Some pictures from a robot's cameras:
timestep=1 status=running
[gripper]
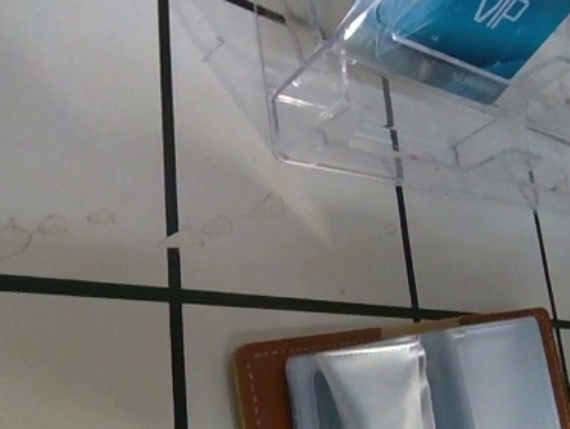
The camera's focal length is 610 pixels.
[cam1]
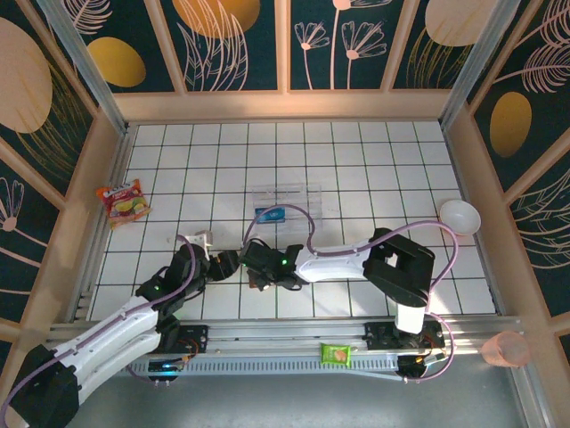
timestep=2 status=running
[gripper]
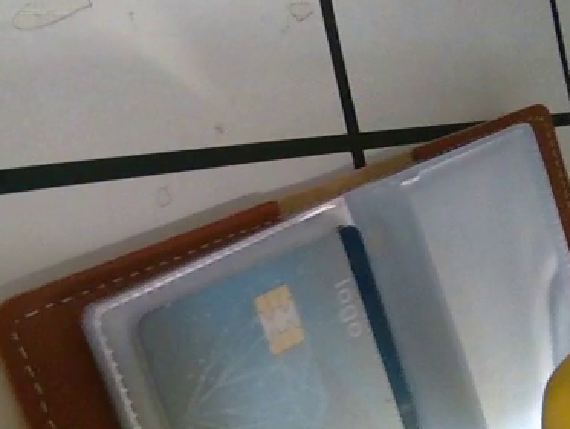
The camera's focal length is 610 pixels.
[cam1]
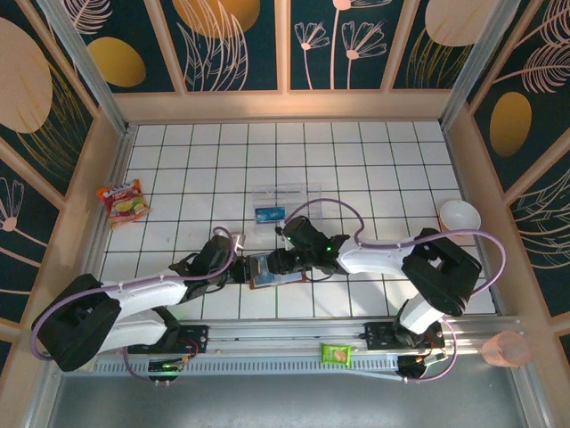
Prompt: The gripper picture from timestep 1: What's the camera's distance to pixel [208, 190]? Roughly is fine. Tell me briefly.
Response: About 173 millimetres from the camera.

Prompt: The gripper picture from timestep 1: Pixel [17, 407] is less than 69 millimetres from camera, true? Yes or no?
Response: no

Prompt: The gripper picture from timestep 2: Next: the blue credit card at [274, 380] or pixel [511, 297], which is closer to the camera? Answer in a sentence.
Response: The blue credit card at [274, 380] is closest.

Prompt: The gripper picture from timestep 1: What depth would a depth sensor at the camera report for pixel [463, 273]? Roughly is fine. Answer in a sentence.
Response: The camera is 246 millimetres from pixel [463, 273].

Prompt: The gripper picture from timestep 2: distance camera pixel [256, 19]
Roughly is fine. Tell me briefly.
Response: About 130 millimetres.

